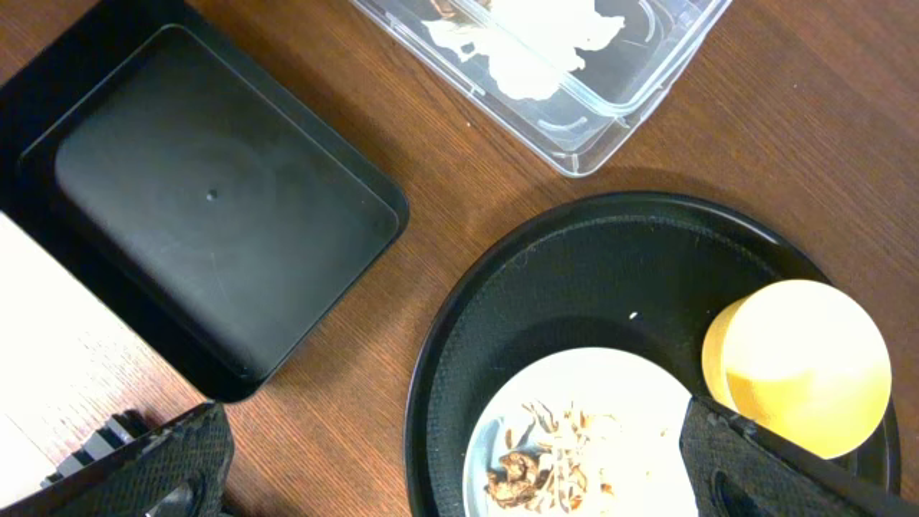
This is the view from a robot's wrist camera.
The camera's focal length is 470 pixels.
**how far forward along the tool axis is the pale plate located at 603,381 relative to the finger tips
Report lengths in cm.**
Along the tool axis, the pale plate located at 603,381 sits beyond the tool tip by 20.0 cm.

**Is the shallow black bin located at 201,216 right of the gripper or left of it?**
From the hand's current position, the shallow black bin located at 201,216 is to the left.

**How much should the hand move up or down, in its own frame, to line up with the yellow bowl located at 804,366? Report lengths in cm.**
For the arm to point straight at the yellow bowl located at 804,366, its up/down shift in gripper coordinates is 15.6 cm down.

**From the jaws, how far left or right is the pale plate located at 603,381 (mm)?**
The TCP must translate sideways to align with the pale plate located at 603,381, by 107 mm right.

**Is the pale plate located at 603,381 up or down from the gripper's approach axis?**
In the gripper's frame, pointing straight at the pale plate located at 603,381 requires the gripper to move down.

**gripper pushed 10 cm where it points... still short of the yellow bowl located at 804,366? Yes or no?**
Yes.

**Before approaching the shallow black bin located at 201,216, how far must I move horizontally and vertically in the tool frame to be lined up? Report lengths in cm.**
In the tool frame, pointing the fingers straight at the shallow black bin located at 201,216 calls for a shift of 19.4 cm left and 5.2 cm down.

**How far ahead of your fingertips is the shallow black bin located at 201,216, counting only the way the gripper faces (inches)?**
The shallow black bin located at 201,216 lies ahead of the gripper tips, along the gripper axis, by 10.1 in.

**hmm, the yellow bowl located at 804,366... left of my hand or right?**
To line up with the yellow bowl located at 804,366, the gripper must shift right.

